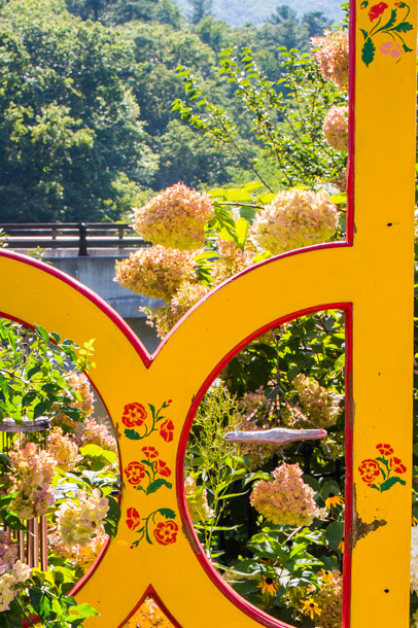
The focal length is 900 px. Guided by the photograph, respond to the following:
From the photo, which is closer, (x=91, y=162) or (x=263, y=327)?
(x=263, y=327)

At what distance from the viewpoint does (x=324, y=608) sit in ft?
7.77

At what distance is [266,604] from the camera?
2.47 meters

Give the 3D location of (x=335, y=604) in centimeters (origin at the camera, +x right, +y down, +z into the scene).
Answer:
(34, 77, 237)

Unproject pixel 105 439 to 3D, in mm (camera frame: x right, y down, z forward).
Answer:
(-304, 368, 2621)

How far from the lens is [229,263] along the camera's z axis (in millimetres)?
2890

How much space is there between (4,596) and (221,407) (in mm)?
1341

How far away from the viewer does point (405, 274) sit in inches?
69.2

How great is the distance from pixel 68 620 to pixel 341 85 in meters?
1.94

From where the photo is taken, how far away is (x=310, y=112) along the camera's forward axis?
490 centimetres

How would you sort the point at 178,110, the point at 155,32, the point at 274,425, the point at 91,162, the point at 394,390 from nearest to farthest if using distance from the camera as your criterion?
the point at 394,390 < the point at 274,425 < the point at 178,110 < the point at 91,162 < the point at 155,32

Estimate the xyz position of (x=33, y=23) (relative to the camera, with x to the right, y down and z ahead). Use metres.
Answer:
(-5.82, -9.58, 30.34)

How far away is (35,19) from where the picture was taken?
31.2 meters

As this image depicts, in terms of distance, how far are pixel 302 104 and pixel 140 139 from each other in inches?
1047

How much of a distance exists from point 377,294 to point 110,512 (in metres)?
0.67

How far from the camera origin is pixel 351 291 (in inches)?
69.2

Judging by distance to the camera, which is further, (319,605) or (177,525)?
(319,605)

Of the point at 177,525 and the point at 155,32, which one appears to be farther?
the point at 155,32

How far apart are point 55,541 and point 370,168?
3.17 feet

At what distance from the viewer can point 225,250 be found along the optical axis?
2884mm

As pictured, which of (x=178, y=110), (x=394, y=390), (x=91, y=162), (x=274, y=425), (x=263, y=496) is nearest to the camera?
(x=394, y=390)

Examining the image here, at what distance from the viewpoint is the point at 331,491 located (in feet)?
9.24

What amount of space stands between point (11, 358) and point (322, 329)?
65.5 inches
